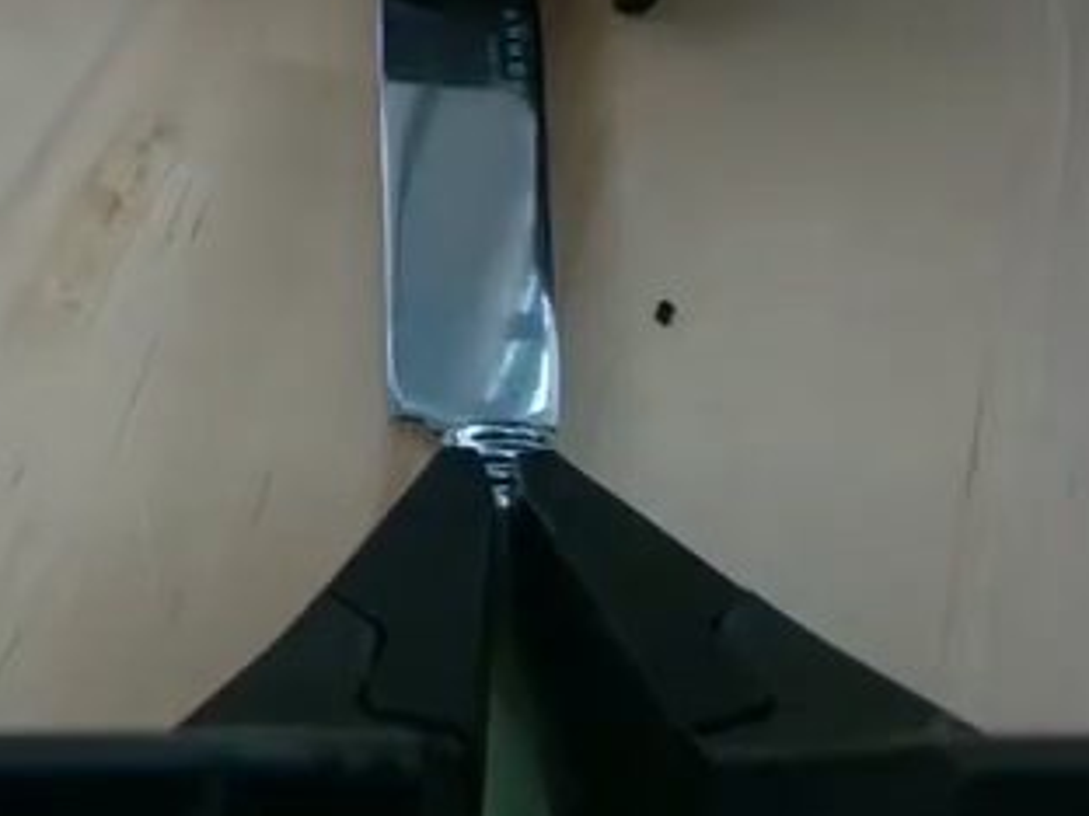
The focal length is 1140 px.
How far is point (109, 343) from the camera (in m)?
0.126
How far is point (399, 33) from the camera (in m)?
0.134
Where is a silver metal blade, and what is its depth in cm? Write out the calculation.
Pixel: (458, 186)
Edges: (380, 58), (537, 53)
Size in pixels = √((537 − 380)² + (58 − 53)²) = 157 px
Real size ≈ 1.8 cm
Depth = focal length × real size ÷ size in pixels = 1140 × 1.8 ÷ 157 = 13.1 cm
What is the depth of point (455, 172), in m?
0.128
